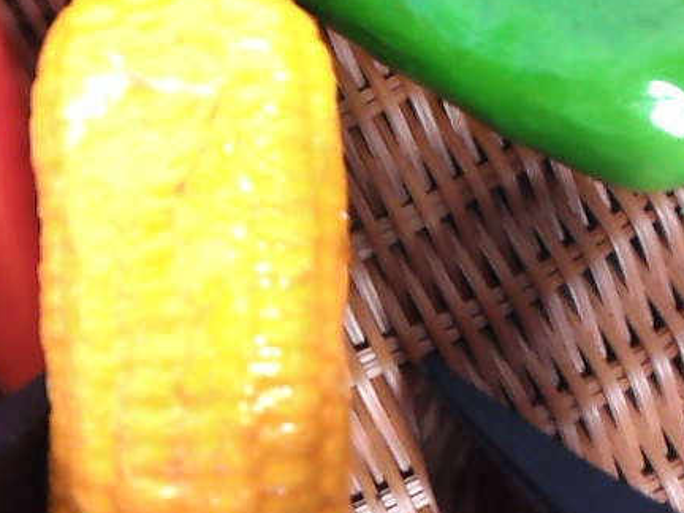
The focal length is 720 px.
vertical offset of the corn from the tool axis in the gripper frame? Answer in millimetres. No need to be exact. 29 mm up
How far away does the corn sit from the point where this was shot? Answer in millimetres. No need to be exact. 92 mm
